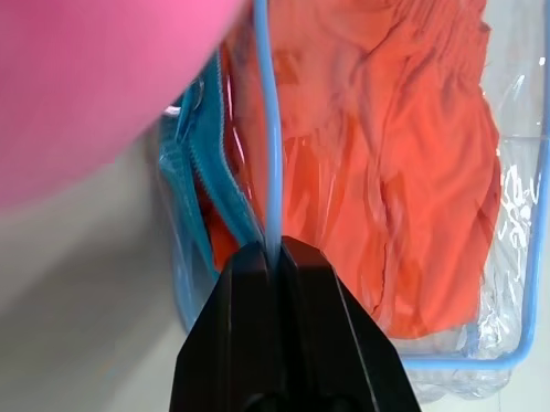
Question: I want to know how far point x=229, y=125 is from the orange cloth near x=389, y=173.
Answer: 6.8 centimeters.

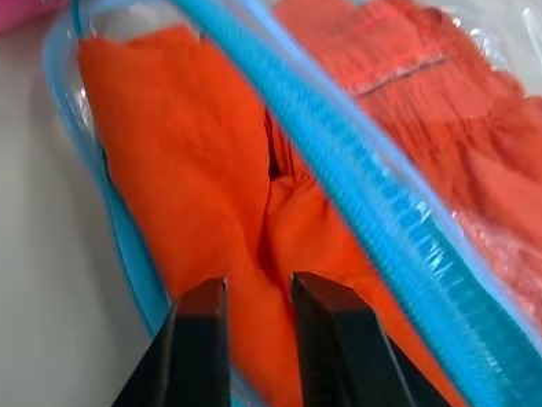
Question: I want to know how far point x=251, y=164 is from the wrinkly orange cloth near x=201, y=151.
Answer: 1.3 centimeters.

